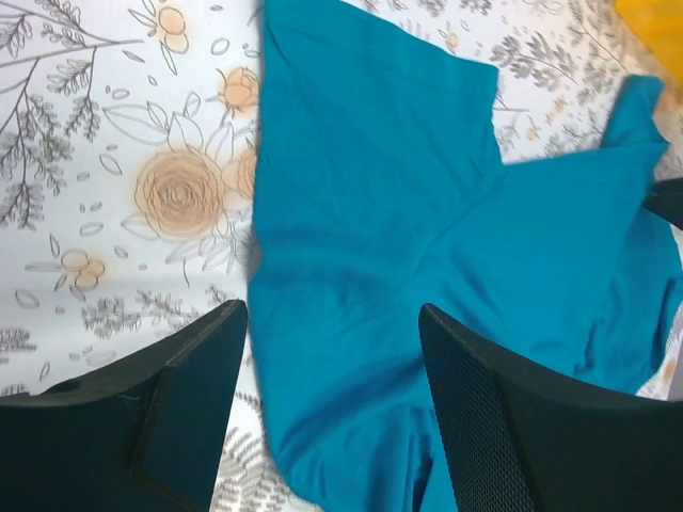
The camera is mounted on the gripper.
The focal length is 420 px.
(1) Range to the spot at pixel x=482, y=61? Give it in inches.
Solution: The spot at pixel x=482, y=61 sits about 10.9 inches away.
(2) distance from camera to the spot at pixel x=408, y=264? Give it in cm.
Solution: Somewhere near 26.5 centimetres.
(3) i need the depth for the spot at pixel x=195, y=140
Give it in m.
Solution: That's 0.187 metres.
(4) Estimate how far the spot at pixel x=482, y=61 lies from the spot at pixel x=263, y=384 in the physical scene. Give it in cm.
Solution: Roughly 24.7 centimetres in a straight line.
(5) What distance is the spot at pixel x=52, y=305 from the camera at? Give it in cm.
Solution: The depth is 16.9 centimetres.
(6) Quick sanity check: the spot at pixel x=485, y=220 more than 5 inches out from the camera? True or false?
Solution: True
